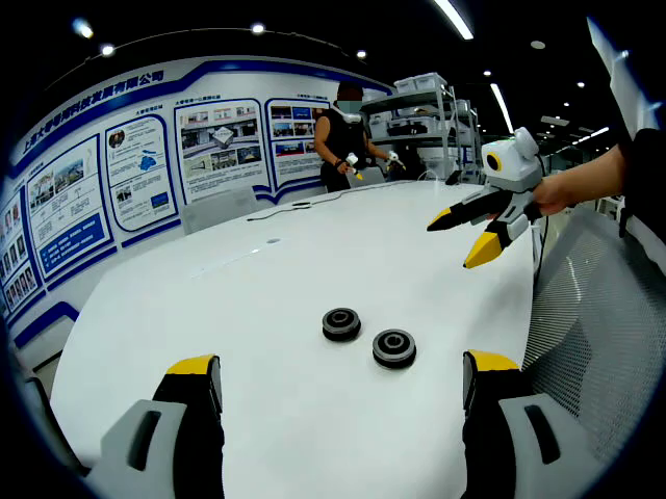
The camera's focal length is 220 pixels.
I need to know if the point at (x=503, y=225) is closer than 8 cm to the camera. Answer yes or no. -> No.
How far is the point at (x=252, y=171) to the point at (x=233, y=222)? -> 144.7 cm.
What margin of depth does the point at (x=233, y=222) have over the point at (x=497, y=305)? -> 71.8 cm.
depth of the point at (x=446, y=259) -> 38.3 cm.
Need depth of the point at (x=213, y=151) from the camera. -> 175.2 cm.
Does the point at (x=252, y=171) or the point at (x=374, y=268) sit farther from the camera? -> The point at (x=252, y=171).
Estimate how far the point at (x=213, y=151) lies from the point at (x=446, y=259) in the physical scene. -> 224.6 cm.
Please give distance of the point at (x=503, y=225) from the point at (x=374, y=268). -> 24.1 cm.
